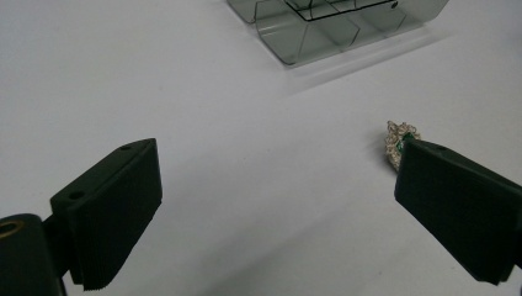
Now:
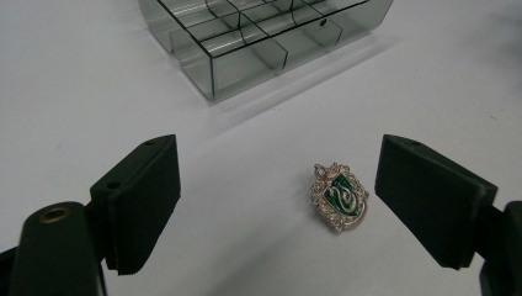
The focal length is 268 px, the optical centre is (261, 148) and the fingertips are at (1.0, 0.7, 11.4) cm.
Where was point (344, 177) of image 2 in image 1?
[412, 135]
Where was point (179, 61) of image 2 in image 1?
[258, 30]
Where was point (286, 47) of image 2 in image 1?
[358, 24]
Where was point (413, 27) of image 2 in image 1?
[462, 25]
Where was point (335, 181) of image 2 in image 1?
[405, 137]
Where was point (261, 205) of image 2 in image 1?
[338, 151]
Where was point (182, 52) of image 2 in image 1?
[265, 21]
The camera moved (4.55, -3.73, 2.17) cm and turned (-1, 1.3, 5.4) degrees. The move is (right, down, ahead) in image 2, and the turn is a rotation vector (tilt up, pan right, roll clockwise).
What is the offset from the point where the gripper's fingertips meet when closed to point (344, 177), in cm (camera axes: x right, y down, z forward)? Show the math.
In image 1: (412, 135)
Lens distortion: small
Without the rotation = (412, 135) rotated by (1, -1.3, -5.4) degrees = (402, 117)
Disparity in y = 117 - 177 = -60 px
Pixels from centre = 117 - 148 = -31 px
Depth = (focal length * move down - pixels from centre * move ahead) / disparity = (268 * (-3.73) - (-31) * 2.17) / (-60) = (-999.64 - (-67.27)) / (-60) = -932.37 / (-60) = 15.5 cm
Right of the camera = (x - centre x) * depth / focal length = (344 - 261) * 15.5 / 268 = 4.8 cm
Down from the camera = (y - centre y) * depth / focal length = (177 - 148) * 15.5 / 268 = 1.7 cm
From the fingertips = (right, down, depth) - fingertips = (4.8, 1.7, 15.5) - (1.0, 0.7, 11.4) = (3.8, 1.0, 4.1) cm
If I closed now, would that point be between the fingertips? no
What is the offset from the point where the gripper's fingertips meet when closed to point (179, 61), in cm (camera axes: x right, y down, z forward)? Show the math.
In image 1: (258, 30)
Lens distortion: small
Without the rotation = (258, 30) rotated by (1, -1.3, -5.4) degrees = (240, 25)
Disparity in x = 240 - 179 = 61 px
Pixels from centre = 240 - 261 = -21 px
Depth = (focal length * move right - pixels from centre * move ahead) / disparity = (268 * 4.55 - (-21) * 2.17) / 61 = (1219.4 - (-45.57)) / 61 = 1264.97 / 61 = 20.7 cm
Right of the camera = (x - centre x) * depth / focal length = (179 - 261) * 20.7 / 268 = -6.3 cm
Down from the camera = (y - centre y) * depth / focal length = (61 - 148) * 20.7 / 268 = -6.7 cm
From the fingertips = (right, down, depth) - fingertips = (-6.3, -6.7, 20.7) - (1.0, 0.7, 11.4) = (-7.3, -7.4, 9.3) cm
If I closed now, would that point be between the fingertips? no
